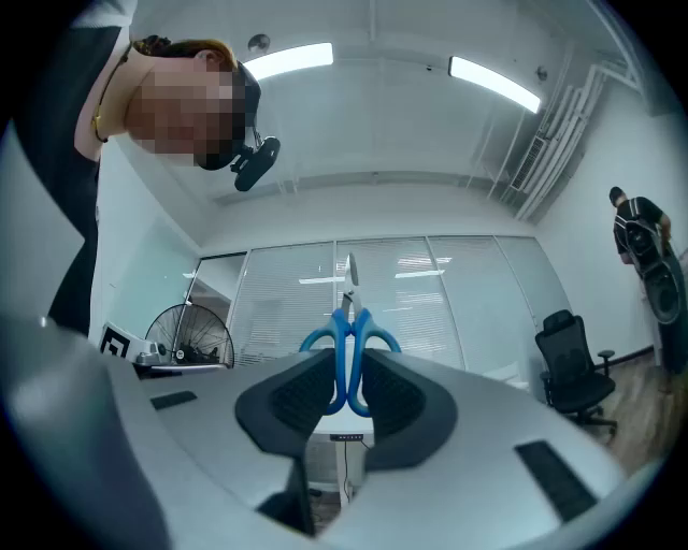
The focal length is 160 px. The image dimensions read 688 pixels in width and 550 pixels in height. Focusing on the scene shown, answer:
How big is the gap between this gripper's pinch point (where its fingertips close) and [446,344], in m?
1.545

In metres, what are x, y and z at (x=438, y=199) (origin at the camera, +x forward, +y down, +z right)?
(2.208, -1.165, 1.407)

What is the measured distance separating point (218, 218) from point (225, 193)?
0.462 m

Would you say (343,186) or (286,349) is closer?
(286,349)

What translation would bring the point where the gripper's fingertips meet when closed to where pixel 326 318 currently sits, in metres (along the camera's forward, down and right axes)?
(1.329, 0.351, -0.186)

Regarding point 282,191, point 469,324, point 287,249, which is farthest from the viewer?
point 282,191

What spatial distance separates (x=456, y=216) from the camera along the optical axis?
6.559 feet

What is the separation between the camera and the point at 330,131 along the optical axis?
166.5cm

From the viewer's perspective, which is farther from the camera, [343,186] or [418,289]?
[343,186]

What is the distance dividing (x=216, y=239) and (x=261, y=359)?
2017mm

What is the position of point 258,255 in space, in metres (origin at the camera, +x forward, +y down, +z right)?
(1.863, -0.235, -1.105)

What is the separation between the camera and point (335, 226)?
6.597ft

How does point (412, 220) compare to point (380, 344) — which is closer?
point (380, 344)

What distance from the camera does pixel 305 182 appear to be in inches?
94.44

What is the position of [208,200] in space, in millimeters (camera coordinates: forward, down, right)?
(2219, -1316, -2485)

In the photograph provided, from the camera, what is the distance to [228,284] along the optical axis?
180.1cm

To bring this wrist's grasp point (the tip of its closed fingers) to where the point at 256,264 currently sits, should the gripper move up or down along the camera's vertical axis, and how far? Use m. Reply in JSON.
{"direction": "up", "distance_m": 0.164}

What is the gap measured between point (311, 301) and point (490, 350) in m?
1.789

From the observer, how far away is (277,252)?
1.857 meters

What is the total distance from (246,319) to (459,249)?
2.501m

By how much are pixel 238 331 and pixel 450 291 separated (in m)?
2.179

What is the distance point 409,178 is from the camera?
7.772ft

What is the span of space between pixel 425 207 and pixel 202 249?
3.417m

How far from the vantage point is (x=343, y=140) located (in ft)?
5.811

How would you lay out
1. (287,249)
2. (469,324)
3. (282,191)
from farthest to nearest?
(282,191), (287,249), (469,324)

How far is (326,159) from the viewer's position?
1.983 metres

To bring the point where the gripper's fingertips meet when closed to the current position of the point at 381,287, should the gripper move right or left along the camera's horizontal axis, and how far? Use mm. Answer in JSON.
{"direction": "right", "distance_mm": 336}
